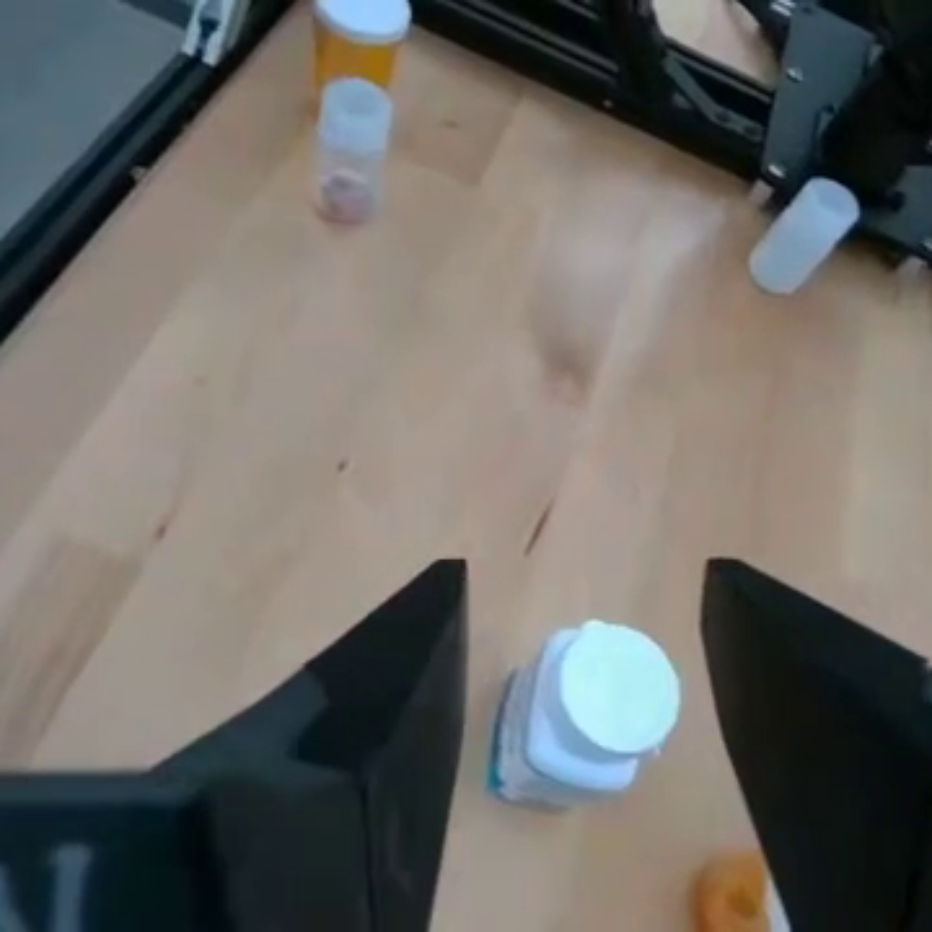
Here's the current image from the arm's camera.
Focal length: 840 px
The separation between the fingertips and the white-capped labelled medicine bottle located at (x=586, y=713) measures 14.9 cm.
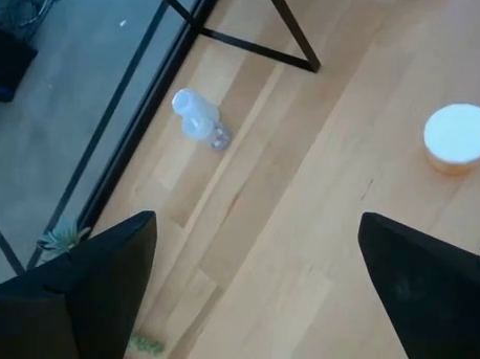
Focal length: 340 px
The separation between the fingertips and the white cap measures 21.9 cm.
